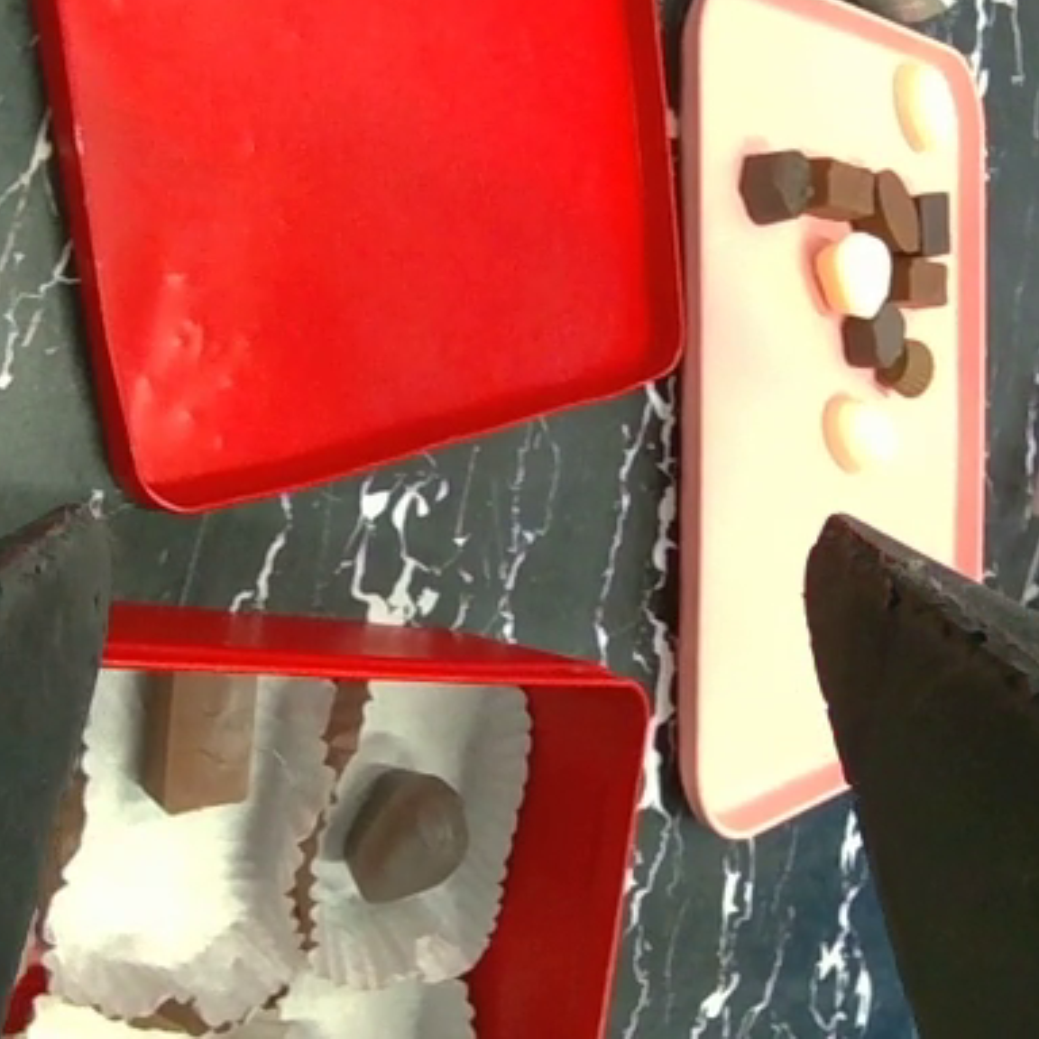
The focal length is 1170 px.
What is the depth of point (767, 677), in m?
0.44
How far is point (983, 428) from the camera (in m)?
0.54
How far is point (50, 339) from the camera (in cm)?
25.0
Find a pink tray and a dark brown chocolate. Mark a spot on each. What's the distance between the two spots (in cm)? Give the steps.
Pink tray: at (791, 58), depth ≈ 44.0 cm
Dark brown chocolate: at (409, 829), depth ≈ 29.3 cm
Difference in the image plane ≈ 27.3 cm
Depth difference = 44.0 - 29.3 = 14.7 cm
Distance = sqrt(difference in the image plane^2 + depth difference^2) = sqrt(27.3^2 + 14.7^2) = 31.0 cm
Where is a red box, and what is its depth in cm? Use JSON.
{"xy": [545, 972], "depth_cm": 30.0}
